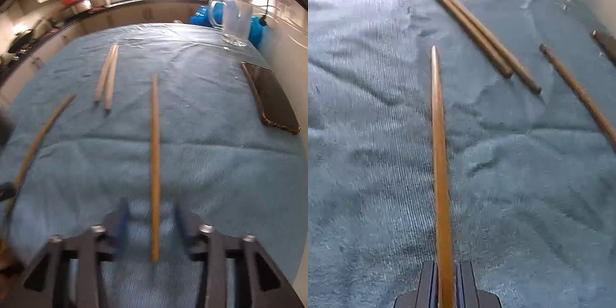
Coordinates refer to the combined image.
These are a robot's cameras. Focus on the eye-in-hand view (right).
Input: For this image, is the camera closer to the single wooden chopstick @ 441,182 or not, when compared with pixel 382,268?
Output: no
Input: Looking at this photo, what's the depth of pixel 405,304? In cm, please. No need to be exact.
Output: 9 centimeters
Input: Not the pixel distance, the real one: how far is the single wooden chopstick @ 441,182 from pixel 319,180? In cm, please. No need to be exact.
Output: 7 centimeters
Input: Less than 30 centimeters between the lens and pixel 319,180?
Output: yes
